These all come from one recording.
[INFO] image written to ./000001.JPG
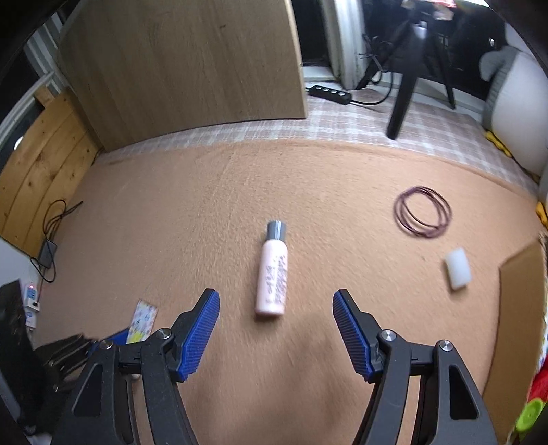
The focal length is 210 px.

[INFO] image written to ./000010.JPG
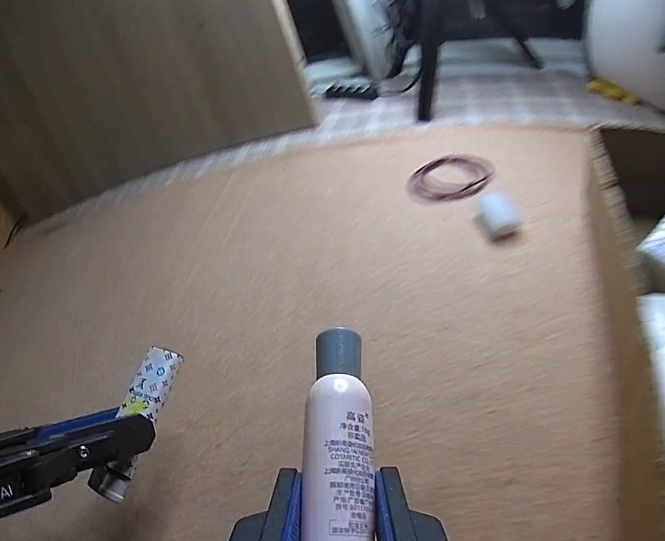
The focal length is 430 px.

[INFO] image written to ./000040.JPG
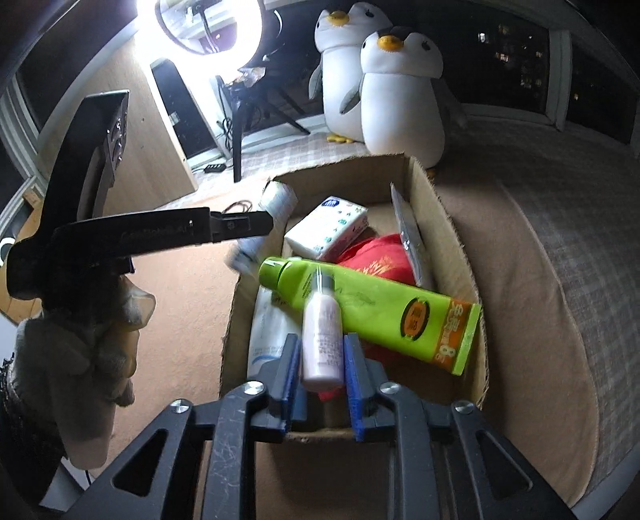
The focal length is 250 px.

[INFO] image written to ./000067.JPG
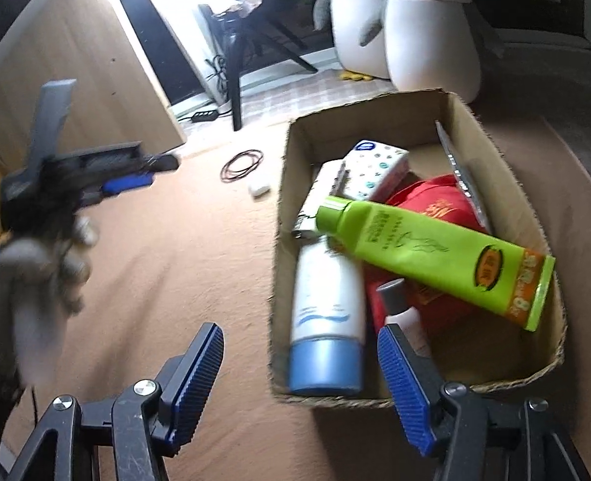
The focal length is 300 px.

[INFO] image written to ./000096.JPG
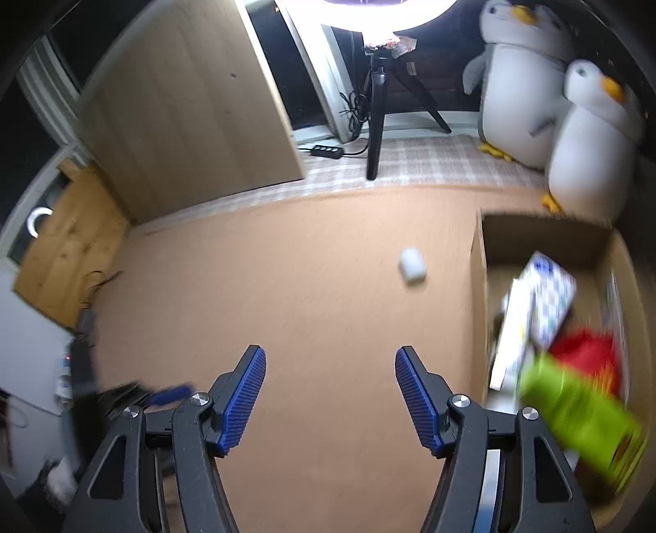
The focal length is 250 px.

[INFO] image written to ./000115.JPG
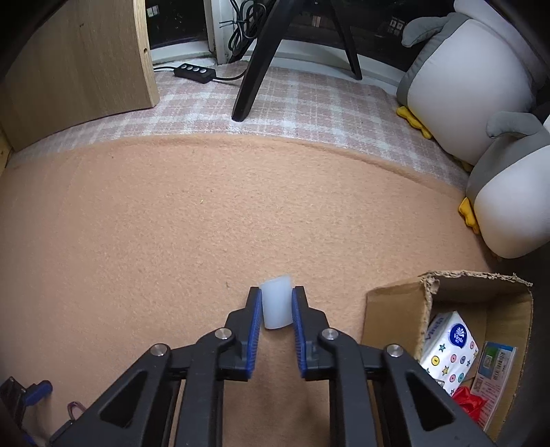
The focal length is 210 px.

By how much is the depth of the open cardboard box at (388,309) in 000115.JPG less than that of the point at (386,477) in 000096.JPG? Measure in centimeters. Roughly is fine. 6 centimeters
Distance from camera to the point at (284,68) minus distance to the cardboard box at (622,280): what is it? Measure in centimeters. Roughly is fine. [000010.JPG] 25 centimeters
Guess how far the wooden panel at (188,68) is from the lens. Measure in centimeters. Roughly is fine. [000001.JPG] 21 centimeters
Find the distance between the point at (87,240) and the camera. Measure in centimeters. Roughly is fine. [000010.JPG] 46 centimeters
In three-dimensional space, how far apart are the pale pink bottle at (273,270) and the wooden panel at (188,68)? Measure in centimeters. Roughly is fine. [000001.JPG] 30 centimeters
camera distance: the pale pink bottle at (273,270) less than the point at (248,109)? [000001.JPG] yes
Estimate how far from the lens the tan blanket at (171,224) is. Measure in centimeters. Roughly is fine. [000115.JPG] 14 centimeters
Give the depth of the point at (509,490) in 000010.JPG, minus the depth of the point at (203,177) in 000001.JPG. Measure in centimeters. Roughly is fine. -8 centimeters
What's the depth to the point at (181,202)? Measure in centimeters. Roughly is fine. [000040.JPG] 45 centimeters
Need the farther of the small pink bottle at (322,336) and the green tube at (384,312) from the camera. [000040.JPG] the green tube
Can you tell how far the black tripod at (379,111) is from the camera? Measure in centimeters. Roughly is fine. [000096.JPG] 28 centimeters
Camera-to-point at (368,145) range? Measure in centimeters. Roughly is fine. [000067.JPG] 27 centimeters
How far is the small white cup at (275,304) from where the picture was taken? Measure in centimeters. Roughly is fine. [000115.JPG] 12 centimeters
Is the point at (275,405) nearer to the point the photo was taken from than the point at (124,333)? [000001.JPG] yes
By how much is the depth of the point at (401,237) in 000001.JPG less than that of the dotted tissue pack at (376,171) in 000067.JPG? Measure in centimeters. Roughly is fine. 10 centimeters
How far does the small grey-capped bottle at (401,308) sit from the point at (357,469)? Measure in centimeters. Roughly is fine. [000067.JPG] 12 centimeters
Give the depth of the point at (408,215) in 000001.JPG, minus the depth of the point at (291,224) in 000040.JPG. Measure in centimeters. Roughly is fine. -14 centimeters
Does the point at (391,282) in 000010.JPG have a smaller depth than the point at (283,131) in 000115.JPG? no
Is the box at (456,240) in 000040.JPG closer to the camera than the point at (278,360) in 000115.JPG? no
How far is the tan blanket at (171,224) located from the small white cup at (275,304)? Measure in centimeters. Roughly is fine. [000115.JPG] 9 centimeters
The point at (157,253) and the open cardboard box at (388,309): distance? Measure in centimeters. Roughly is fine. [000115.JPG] 15 centimeters
